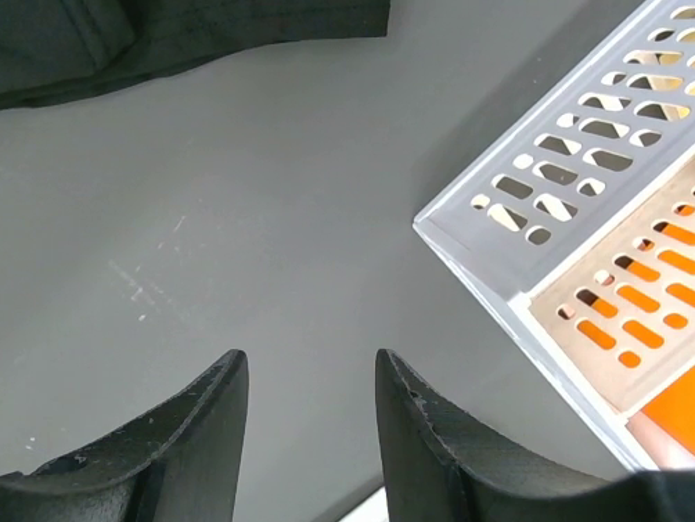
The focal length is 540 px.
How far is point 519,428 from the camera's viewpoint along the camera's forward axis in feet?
1.090

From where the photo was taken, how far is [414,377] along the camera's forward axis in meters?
0.119

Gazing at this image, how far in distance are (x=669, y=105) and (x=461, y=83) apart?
0.081 meters

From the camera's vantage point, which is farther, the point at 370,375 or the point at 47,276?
the point at 370,375

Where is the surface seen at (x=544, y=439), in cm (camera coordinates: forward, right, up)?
(34.2, 12.4, -11.3)

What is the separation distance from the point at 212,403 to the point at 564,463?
32.6 centimetres

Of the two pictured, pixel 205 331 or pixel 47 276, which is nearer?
pixel 47 276

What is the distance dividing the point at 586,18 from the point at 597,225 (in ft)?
0.382

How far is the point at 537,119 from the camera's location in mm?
250

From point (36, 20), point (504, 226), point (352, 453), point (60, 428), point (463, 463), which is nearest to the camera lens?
point (463, 463)

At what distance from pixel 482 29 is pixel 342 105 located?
0.222ft

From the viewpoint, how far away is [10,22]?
0.575 feet

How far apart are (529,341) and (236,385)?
0.153 metres

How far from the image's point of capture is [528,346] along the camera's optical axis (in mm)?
256

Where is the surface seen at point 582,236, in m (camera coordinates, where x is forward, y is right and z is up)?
(0.184, 0.078, 0.008)

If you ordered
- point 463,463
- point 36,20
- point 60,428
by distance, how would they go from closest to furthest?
1. point 463,463
2. point 36,20
3. point 60,428

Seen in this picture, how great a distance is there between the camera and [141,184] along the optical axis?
22.1 centimetres

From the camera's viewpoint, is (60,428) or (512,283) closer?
(512,283)

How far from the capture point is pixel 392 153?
0.807ft

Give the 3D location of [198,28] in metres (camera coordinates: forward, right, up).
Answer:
(0.194, -0.053, 0.083)

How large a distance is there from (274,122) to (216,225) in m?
0.051

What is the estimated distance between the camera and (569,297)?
10.94 inches

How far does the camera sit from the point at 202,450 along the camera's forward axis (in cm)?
8.5
